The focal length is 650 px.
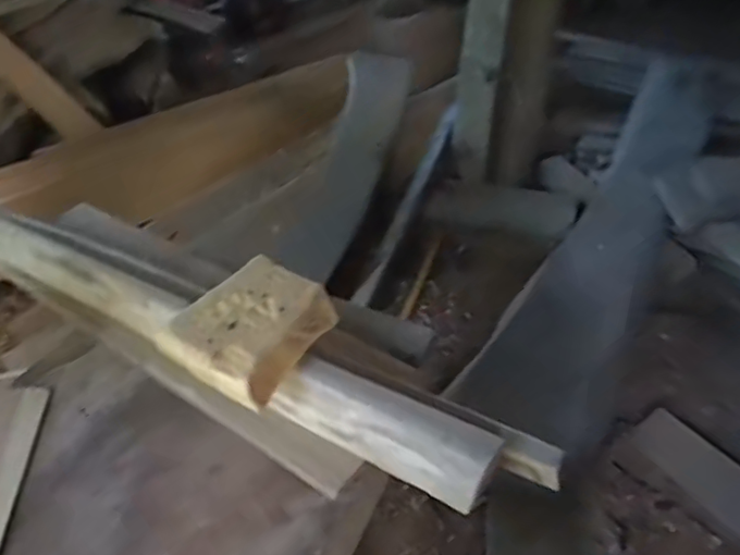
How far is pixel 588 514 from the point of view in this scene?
1.272m

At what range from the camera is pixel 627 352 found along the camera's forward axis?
1568 millimetres

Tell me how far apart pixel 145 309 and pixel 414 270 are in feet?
4.110

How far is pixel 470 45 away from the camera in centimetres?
200.0

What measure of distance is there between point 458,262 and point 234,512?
1297 mm

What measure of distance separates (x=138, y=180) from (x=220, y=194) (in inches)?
10.15

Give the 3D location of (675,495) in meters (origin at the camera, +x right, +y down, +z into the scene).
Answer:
(0.617, 0.442, 1.353)

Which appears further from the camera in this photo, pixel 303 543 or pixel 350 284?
pixel 350 284

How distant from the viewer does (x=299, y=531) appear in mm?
518

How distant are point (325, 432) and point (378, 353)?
0.117 m

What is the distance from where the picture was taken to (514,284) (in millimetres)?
1696

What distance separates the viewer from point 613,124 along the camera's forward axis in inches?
87.02

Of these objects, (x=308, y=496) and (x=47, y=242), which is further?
(x=47, y=242)

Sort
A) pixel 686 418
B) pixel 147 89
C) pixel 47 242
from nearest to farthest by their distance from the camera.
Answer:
pixel 47 242
pixel 686 418
pixel 147 89

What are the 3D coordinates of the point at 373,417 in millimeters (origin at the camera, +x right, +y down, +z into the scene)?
(3, 115, 540)

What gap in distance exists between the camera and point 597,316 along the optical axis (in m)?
1.572

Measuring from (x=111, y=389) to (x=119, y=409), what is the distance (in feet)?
0.084

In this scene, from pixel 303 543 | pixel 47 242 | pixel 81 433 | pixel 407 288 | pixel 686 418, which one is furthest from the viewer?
pixel 407 288

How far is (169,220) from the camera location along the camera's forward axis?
6.908 ft

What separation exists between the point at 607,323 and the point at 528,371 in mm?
229

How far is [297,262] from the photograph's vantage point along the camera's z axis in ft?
6.449

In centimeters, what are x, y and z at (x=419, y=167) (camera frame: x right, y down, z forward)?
(15.4, -34.7, 205.8)
